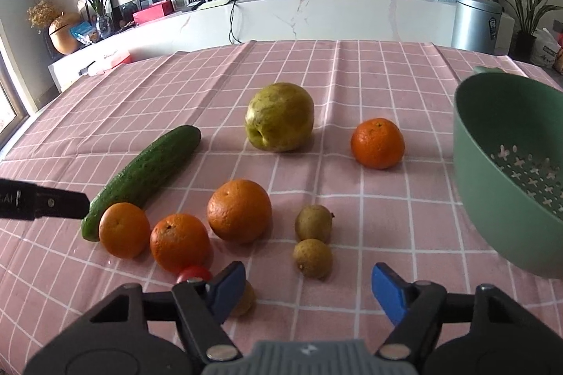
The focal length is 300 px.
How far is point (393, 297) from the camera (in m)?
0.100
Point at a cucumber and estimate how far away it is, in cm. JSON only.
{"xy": [149, 171], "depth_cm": 23.8}
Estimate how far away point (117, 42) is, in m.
1.509
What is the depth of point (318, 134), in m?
0.292
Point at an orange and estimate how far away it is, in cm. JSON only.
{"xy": [238, 208], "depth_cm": 19.0}
